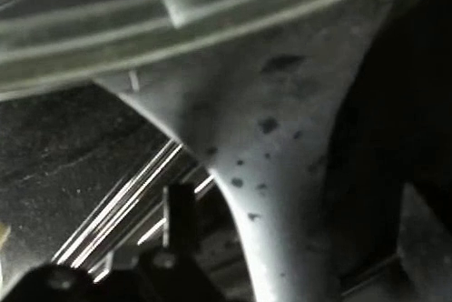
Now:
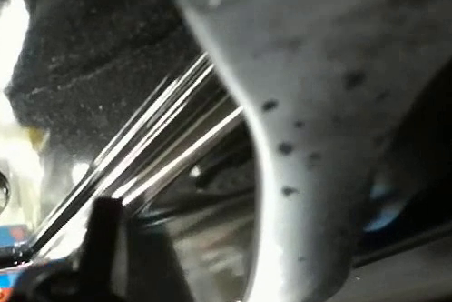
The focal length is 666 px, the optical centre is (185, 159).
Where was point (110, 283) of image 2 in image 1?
on the gripper
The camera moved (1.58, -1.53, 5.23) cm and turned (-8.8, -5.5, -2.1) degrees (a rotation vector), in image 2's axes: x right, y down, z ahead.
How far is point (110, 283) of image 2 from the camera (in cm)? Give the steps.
Match in image 1: it moves with the camera, so can't triangulate
Depth ≈ 12.4 cm
